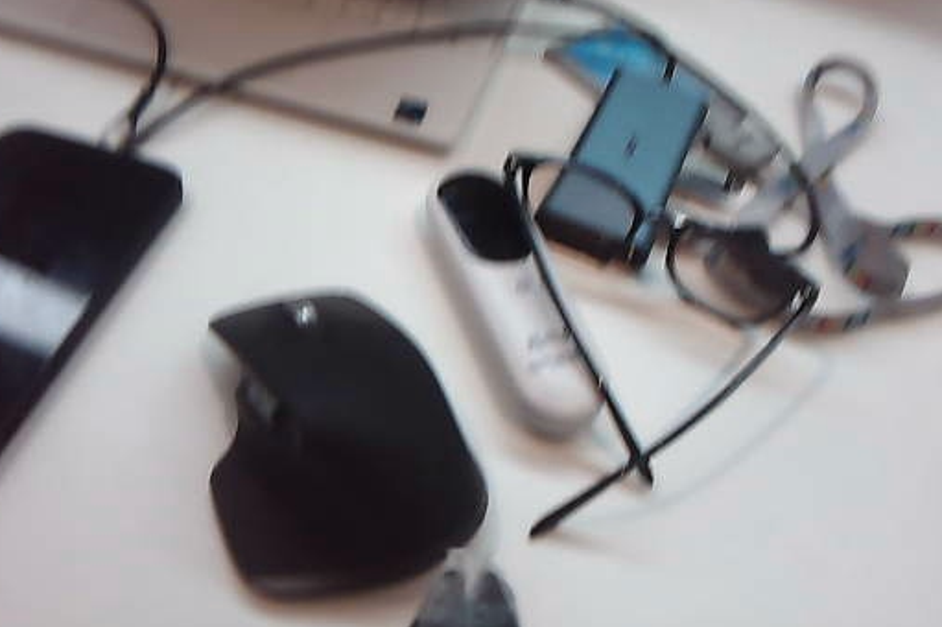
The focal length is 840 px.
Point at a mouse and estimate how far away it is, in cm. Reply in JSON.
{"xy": [341, 449], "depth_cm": 24.9}
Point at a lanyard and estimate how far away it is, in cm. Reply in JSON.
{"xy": [863, 238], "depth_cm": 40.4}
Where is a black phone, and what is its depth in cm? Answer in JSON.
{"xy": [26, 294], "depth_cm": 30.7}
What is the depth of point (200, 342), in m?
0.315
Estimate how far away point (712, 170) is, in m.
0.422
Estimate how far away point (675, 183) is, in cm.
40.7
